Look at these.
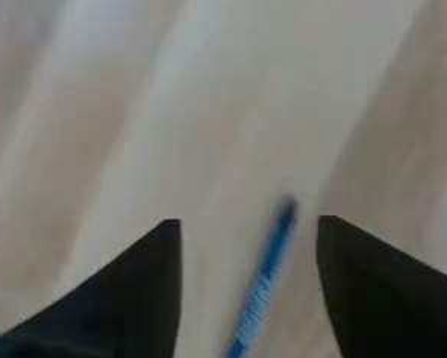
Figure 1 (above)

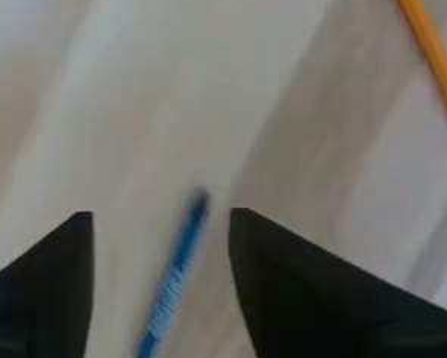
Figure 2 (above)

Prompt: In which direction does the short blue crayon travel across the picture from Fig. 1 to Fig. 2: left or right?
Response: Left.

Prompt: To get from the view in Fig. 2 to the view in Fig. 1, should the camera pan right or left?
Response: Left.

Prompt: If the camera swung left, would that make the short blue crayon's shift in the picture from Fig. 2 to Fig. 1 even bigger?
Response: Yes.

